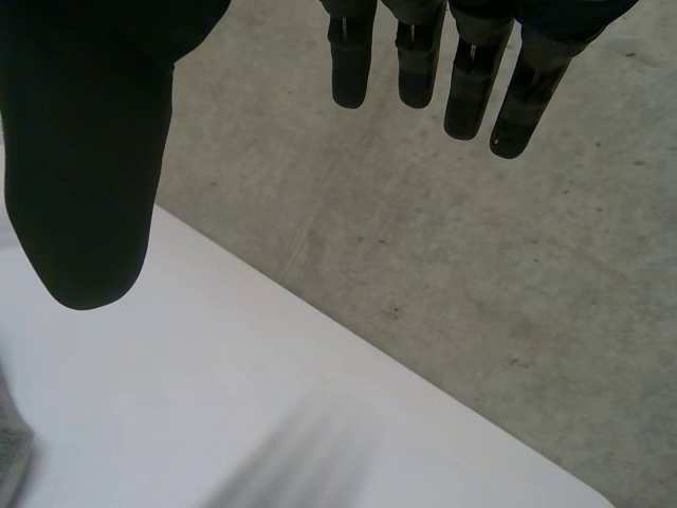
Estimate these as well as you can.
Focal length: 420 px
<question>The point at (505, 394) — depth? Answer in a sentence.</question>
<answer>The estimated depth of the point at (505, 394) from the camera is 666 millimeters.</answer>
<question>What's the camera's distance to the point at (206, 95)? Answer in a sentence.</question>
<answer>From the lens, the point at (206, 95) is about 793 millimeters away.</answer>
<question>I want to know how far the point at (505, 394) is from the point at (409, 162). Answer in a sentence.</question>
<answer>As the crow flies, the point at (505, 394) to the point at (409, 162) is 404 millimeters.</answer>
